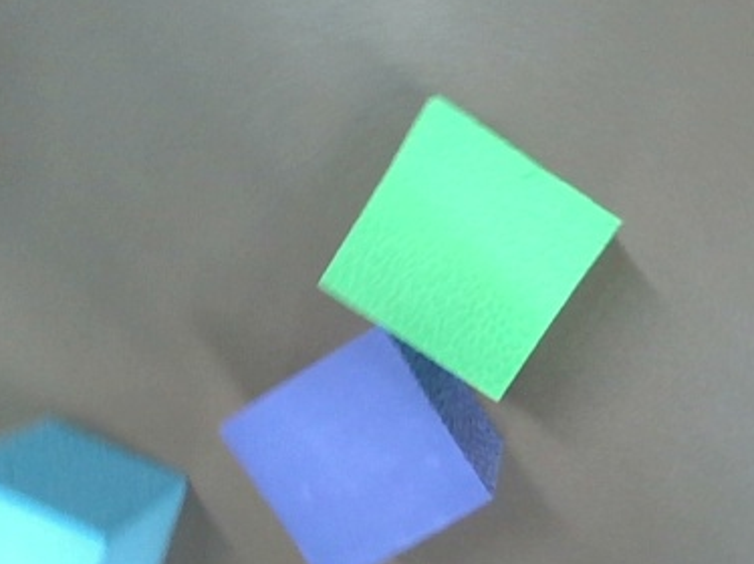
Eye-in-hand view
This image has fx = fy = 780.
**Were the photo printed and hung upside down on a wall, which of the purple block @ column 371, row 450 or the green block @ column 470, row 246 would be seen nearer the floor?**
The green block.

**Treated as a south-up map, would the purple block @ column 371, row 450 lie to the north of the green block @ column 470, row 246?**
Yes.

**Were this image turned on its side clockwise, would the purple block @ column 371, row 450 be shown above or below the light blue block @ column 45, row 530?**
Below.

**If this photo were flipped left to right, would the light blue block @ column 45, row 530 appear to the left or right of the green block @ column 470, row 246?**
Right.

